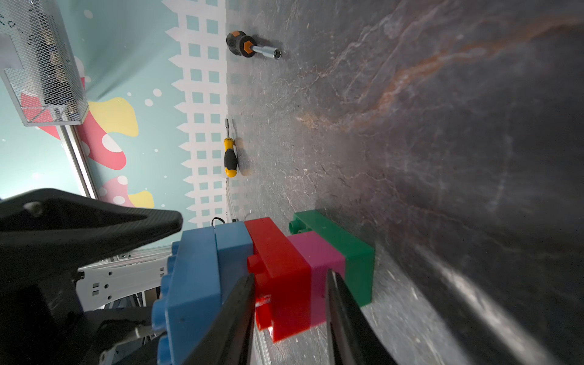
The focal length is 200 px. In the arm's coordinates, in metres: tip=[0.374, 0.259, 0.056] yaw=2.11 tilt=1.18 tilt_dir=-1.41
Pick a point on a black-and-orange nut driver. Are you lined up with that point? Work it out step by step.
Black-and-orange nut driver: pixel (249, 46)
Spot straight below the gripper: (289, 293)
Error right in the image: about -0.212 m
Error up in the image: about 0.195 m
Image right, in the arm's axes = (cos(yaw), sin(yaw)) = (cos(2.11), sin(2.11)) = (-0.513, 0.858)
Image up, in the arm's axes = (-sin(yaw), cos(yaw)) = (-0.858, -0.513)
Move = error right * image right + error up * image up = -0.212 * (-0.513, 0.858) + 0.195 * (-0.858, -0.513) = (-0.059, -0.282) m
Target = tip + move = (0.374, 0.259) + (-0.059, -0.282) = (0.315, -0.023) m
Distance to move = sqrt((-0.059)^2 + (-0.282)^2) = 0.288 m
Lined up (within 0.02 m)? 0.288 >= 0.02, so no
